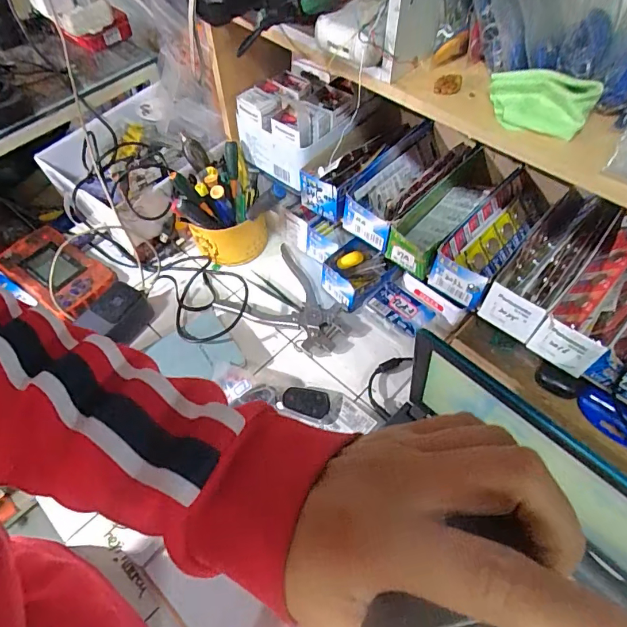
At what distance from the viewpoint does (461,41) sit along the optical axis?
41.4 cm

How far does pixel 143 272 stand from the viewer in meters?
0.67

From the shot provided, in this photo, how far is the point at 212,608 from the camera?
0.43 m

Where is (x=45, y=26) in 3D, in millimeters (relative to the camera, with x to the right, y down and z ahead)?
(-444, -474, 724)

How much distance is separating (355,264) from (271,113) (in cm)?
22.0

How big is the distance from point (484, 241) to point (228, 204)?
325 mm

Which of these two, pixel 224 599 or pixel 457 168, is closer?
pixel 224 599

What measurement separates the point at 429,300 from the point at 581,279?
18.0 centimetres

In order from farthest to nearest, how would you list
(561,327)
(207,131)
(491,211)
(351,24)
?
(207,131) → (491,211) → (561,327) → (351,24)

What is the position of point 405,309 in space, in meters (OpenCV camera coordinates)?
(0.123, -0.006, 0.599)

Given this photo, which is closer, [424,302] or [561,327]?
[561,327]

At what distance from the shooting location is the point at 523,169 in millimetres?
553

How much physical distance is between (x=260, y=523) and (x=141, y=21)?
0.91 meters

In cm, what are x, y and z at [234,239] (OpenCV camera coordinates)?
(-11.3, -10.7, 63.5)

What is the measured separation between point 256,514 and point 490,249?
436 millimetres

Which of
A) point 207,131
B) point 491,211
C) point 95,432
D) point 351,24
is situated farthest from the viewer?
point 207,131

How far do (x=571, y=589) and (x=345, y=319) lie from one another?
1.628 ft

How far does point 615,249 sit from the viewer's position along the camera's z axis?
0.46 m

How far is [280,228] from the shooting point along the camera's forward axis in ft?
2.26

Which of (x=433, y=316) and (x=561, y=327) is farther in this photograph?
(x=433, y=316)

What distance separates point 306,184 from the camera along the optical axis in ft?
1.84

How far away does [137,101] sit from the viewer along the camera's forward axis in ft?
2.37

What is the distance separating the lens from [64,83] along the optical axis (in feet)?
2.15
